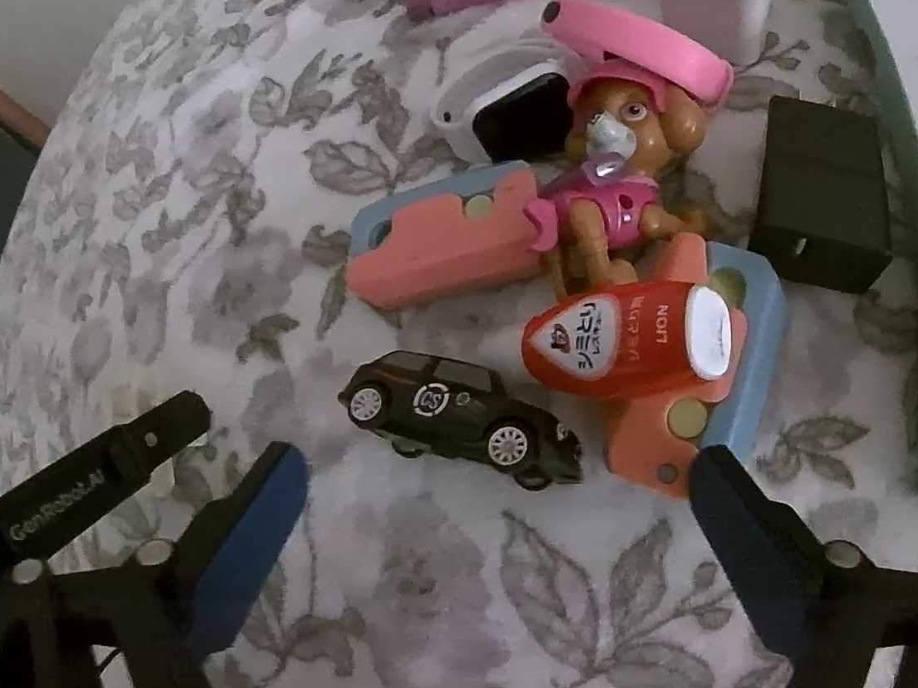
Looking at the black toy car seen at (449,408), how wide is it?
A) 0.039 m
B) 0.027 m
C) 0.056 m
B

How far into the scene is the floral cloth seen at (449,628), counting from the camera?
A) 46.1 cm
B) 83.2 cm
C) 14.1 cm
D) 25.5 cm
C

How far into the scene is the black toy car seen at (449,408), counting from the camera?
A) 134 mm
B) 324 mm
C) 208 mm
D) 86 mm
A

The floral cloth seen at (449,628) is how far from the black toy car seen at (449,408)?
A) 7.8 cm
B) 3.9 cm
A

